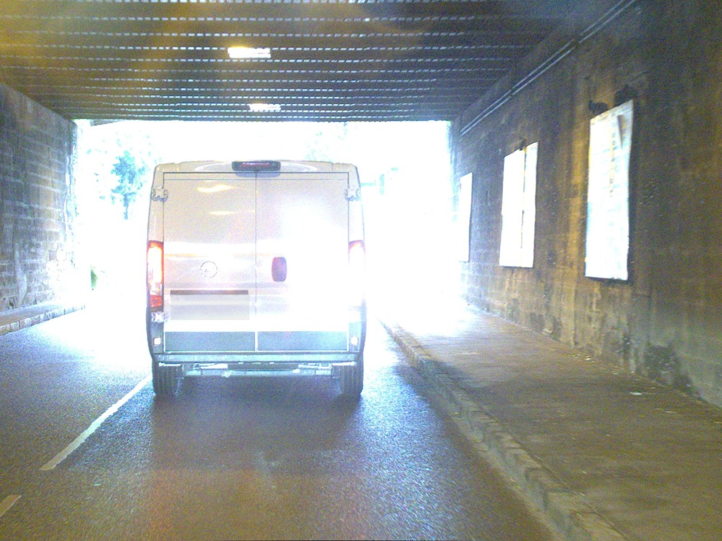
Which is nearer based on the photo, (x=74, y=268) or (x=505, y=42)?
(x=505, y=42)

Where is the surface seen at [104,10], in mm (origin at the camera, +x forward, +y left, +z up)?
(20793, 3459, 3494)

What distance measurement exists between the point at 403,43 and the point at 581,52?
461 centimetres

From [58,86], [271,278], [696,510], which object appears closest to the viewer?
[696,510]

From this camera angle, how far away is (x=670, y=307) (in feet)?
46.7

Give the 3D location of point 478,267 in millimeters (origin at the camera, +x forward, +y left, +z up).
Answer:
(32365, -2452, 67)

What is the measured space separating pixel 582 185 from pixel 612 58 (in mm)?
2238

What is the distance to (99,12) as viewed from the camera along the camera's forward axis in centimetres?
2070

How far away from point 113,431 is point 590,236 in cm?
837

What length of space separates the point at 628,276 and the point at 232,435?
5.72 m

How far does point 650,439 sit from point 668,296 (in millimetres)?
3894

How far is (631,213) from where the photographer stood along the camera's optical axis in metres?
16.1

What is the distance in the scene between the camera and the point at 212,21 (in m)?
22.3

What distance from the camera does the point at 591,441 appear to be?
1040 cm

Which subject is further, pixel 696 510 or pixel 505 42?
pixel 505 42

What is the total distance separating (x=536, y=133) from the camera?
23791mm

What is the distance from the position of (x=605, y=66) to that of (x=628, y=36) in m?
1.49

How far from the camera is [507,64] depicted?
88.5 ft

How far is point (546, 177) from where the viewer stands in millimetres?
22567

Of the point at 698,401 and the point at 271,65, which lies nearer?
the point at 698,401

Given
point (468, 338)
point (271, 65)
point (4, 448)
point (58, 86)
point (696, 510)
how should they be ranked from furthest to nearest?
point (58, 86) → point (271, 65) → point (468, 338) → point (4, 448) → point (696, 510)

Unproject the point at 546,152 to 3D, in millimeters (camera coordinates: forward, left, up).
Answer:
(22571, -2695, 1705)

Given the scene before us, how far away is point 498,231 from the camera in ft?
94.1
